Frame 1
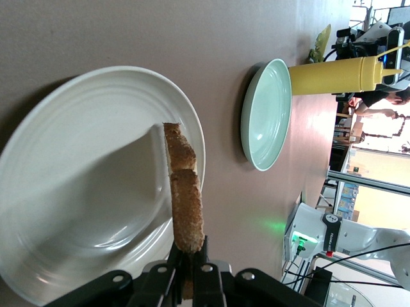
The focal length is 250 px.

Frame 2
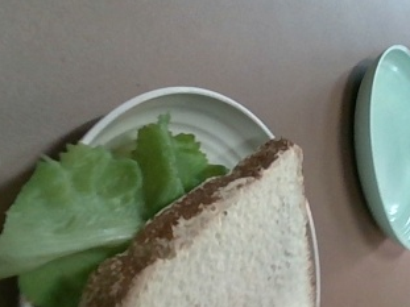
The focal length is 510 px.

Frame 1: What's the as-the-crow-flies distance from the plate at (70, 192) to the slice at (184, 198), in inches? 3.6
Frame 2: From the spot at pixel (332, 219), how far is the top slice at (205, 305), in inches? 8.9
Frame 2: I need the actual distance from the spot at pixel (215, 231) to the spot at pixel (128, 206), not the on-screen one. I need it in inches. 1.4
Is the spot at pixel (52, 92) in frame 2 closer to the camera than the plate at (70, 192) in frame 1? no
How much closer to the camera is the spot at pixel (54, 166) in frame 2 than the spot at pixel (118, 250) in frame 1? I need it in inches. 1.2
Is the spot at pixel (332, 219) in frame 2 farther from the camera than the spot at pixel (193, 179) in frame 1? yes
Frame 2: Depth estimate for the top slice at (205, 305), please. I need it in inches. 7.9
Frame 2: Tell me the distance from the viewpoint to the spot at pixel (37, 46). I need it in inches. 9.0
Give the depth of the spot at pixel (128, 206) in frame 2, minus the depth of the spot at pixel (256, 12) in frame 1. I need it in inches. -6.9
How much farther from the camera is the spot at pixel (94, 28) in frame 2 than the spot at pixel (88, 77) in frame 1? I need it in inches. 3.1
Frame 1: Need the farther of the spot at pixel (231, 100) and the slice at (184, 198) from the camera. spot at pixel (231, 100)
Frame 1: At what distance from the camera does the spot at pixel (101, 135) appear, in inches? 7.8
